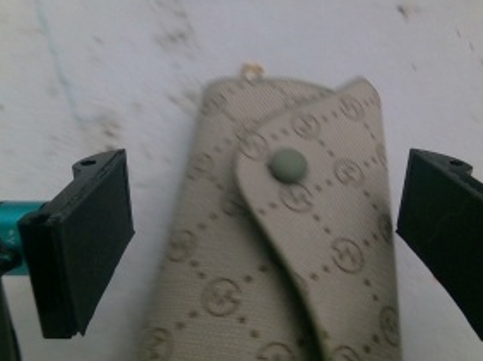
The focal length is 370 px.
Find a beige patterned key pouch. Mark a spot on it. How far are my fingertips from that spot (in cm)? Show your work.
Where the fingertips would meet: pixel (264, 192), depth ≈ 11.4 cm
Beige patterned key pouch: pixel (290, 245), depth ≈ 9.2 cm
Forward = object depth − fingertip depth = 9.2 − 11.4 = -2.2 cm
Right of the fingertips ≈ 0.5 cm
Down from the fingertips ≈ 1.2 cm
Total distance = √(forward² + right² + down²) = √((-2.2)² + 0.5² + 1.2²) = 2.6 cm
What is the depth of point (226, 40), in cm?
17.4
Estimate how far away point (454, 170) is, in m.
0.083
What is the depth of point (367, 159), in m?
0.111
